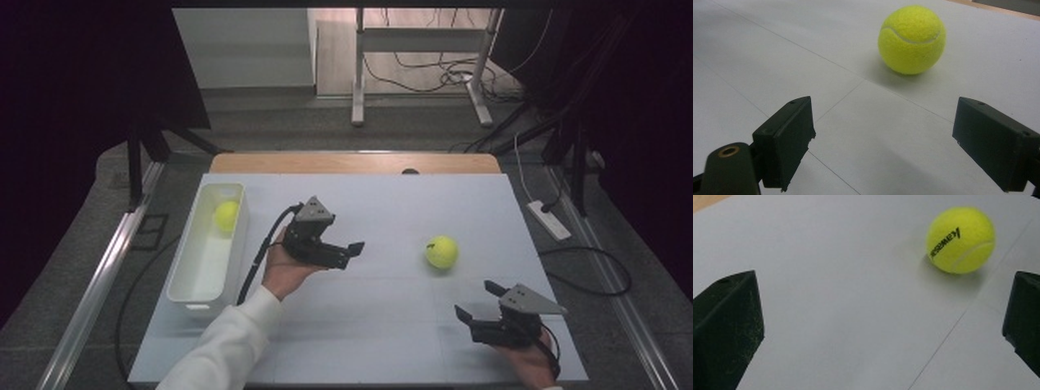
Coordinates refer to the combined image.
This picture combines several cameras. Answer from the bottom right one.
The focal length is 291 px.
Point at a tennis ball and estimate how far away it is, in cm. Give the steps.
Position in the image: (961, 238)
Endpoints: (927, 240), (995, 240)
Span in the image = 995 - 927 = 68 px
Physical span ≈ 6.3 cm
Depth = focal length · physical span / span in the image = 291 · 6.3 / 68 = 27.0 cm
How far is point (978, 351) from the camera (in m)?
0.257
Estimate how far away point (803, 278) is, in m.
0.282
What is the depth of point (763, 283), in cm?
27.2
